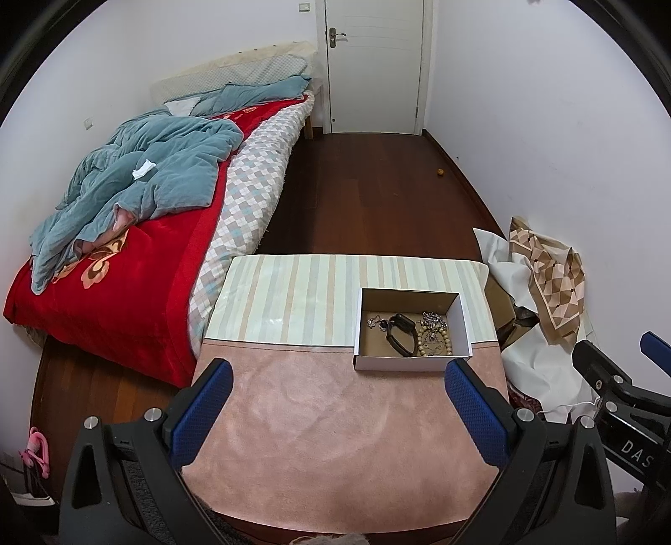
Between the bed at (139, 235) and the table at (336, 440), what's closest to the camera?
the table

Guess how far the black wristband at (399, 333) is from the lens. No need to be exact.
45 centimeters

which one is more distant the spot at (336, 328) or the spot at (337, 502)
the spot at (336, 328)

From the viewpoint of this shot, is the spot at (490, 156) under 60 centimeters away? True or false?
false

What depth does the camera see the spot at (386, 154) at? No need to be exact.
180 centimeters

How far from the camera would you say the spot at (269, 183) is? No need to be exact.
77 centimeters

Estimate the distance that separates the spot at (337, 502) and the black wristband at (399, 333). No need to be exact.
31 centimeters

